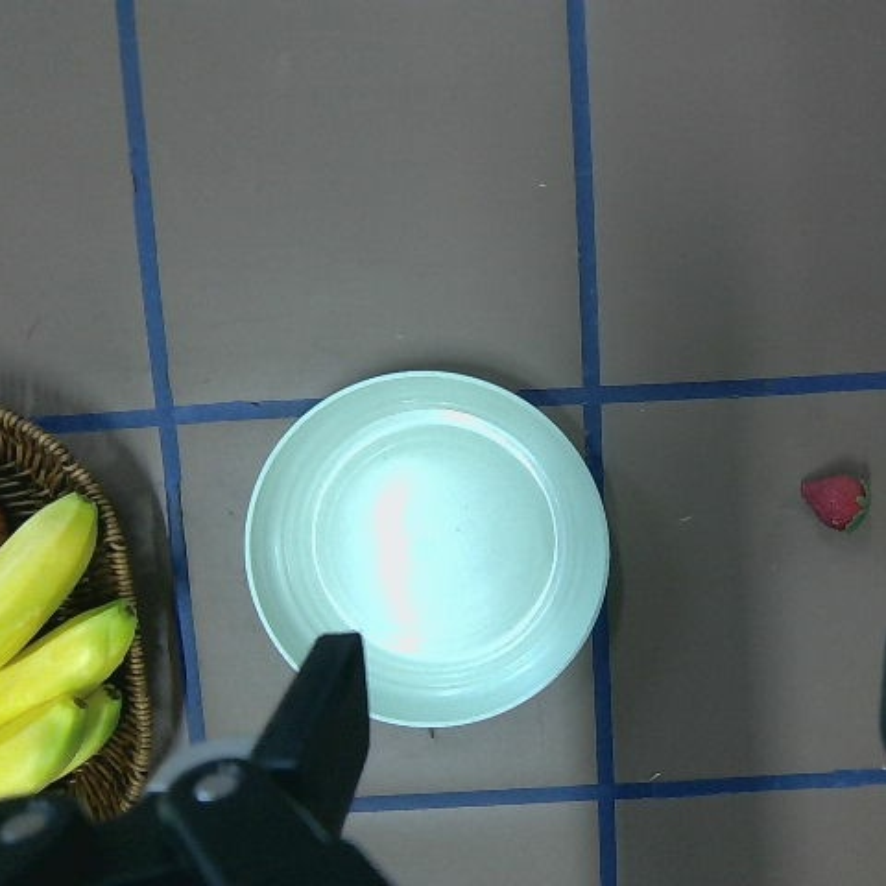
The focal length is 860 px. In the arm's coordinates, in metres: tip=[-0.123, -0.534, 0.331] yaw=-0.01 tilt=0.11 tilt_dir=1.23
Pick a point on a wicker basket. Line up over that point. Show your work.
Wicker basket: at (48, 458)
Spot straight below the gripper: (575, 454)
Offset right in the picture ≈ -0.279 m
Offset up in the picture ≈ 0.001 m
Picture right, in the arm's axes = (cos(yaw), sin(yaw)) = (cos(-0.01), sin(-0.01)) = (1.000, -0.010)
Picture up, in the arm's axes = (-sin(yaw), cos(yaw)) = (0.010, 1.000)
Move = offset right * picture right + offset up * picture up = -0.279 * (1.000, -0.010) + 0.001 * (0.010, 1.000) = (-0.279, 0.004) m
Goal = tip + move = (-0.123, -0.534) + (-0.279, 0.004) = (-0.402, -0.530) m
Distance to move = sqrt((-0.279)^2 + 0.004^2) = 0.279 m
Lined up before the move (within 0.02 m)? 0.279 >= 0.02, so no
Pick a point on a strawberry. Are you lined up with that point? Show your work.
Strawberry: at (837, 499)
Spot straight below the gripper: (575, 454)
Offset right in the picture ≈ 0.141 m
Offset up in the picture ≈ -0.027 m
Picture right, in the arm's axes = (cos(yaw), sin(yaw)) = (cos(-0.01), sin(-0.01)) = (1.000, -0.010)
Picture up, in the arm's axes = (-sin(yaw), cos(yaw)) = (0.010, 1.000)
Move = offset right * picture right + offset up * picture up = 0.141 * (1.000, -0.010) + (-0.027) * (0.010, 1.000) = (0.141, -0.028) m
Goal = tip + move = (-0.123, -0.534) + (0.141, -0.028) = (0.018, -0.562) m
Distance to move = sqrt(0.141^2 + (-0.028)^2) = 0.144 m
Lined up (within 0.02 m)? 0.144 >= 0.02, so no
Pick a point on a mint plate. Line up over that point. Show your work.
Mint plate: at (425, 545)
Spot straight below the gripper: (575, 454)
Offset right in the picture ≈ -0.084 m
Offset up in the picture ≈ -0.053 m
Picture right, in the arm's axes = (cos(yaw), sin(yaw)) = (cos(-0.01), sin(-0.01)) = (1.000, -0.010)
Picture up, in the arm's axes = (-sin(yaw), cos(yaw)) = (0.010, 1.000)
Move = offset right * picture right + offset up * picture up = -0.084 * (1.000, -0.010) + (-0.053) * (0.010, 1.000) = (-0.085, -0.052) m
Goal = tip + move = (-0.123, -0.534) + (-0.085, -0.052) = (-0.208, -0.586) m
Distance to move = sqrt((-0.085)^2 + (-0.052)^2) = 0.100 m
Lined up before the move (within 0.02 m)? 0.100 >= 0.02, so no
